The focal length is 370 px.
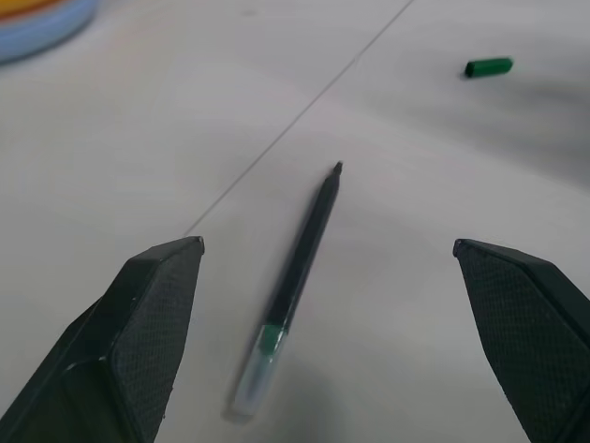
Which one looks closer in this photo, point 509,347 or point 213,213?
point 509,347

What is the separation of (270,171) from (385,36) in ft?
0.55

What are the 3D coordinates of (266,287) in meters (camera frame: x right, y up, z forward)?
(-0.012, -0.028, 0.158)

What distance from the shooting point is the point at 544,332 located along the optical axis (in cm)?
6.6

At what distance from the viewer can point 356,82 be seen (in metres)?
0.25

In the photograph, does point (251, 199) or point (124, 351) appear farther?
point (251, 199)

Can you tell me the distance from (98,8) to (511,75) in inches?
13.40

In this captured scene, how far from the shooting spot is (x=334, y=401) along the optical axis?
129mm

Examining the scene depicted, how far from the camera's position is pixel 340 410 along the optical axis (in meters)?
0.13

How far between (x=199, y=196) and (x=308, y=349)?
97 millimetres

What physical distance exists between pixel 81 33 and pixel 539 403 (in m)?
0.37

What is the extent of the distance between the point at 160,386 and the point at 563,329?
7.4cm

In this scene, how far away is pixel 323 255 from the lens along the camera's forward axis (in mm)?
167

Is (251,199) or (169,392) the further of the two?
(251,199)

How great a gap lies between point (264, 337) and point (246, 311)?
15 millimetres

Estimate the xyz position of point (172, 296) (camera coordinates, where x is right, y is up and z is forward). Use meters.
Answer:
(-0.026, -0.016, 0.078)

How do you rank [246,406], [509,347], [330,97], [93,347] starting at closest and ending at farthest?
[93,347], [509,347], [246,406], [330,97]

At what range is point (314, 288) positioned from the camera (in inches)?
6.18

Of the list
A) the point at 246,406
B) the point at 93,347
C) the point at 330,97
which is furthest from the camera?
the point at 330,97

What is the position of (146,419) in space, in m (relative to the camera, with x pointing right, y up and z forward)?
(-0.027, -0.035, 0.065)

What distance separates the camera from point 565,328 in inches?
2.42

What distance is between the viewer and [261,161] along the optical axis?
205mm

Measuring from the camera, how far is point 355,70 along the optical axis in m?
0.26
